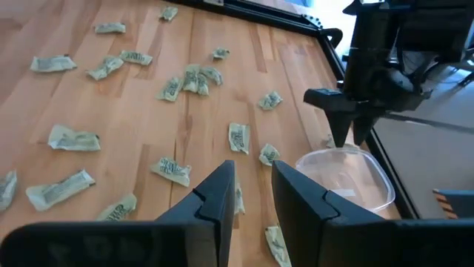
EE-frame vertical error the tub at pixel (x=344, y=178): down 15.4 centimeters
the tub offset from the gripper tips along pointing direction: 25.0 centimeters
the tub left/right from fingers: right 16.9 centimeters
